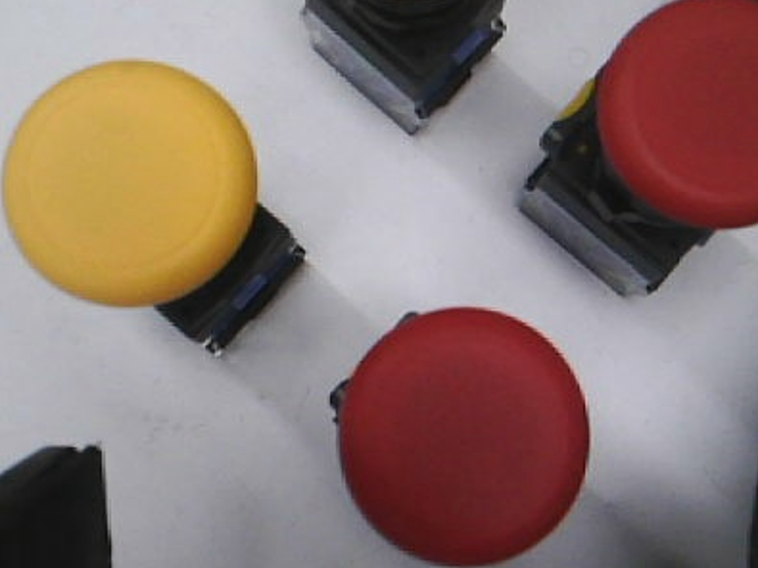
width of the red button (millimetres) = 38
